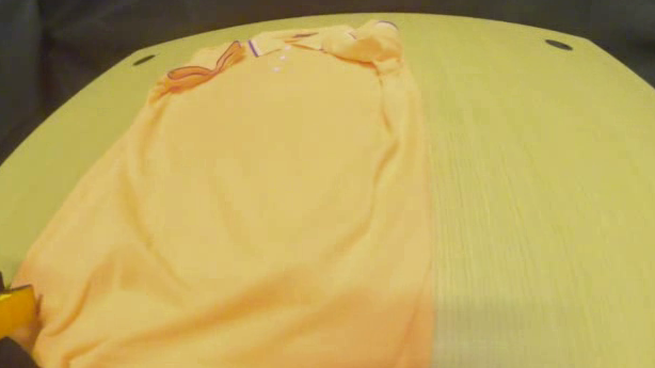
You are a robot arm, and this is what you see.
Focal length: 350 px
[INFO] the surface at [138, 98] z-depth: 437 mm
[INFO] measured distance the surface at [403, 296] to the surface at [383, 63]: 305 mm
[INFO] distance from camera to the surface at [403, 296]: 157 mm
[INFO] viewer distance to the surface at [453, 294]: 153 mm
[INFO] camera depth of the surface at [355, 36]: 398 mm
[INFO] distance from camera to the surface at [383, 63]: 367 mm
[INFO] depth order the surface at [575, 245] vs the surface at [404, 113] - farther: The surface at [404, 113]
[INFO] the surface at [575, 245] distance from the surface at [404, 113]: 186 mm
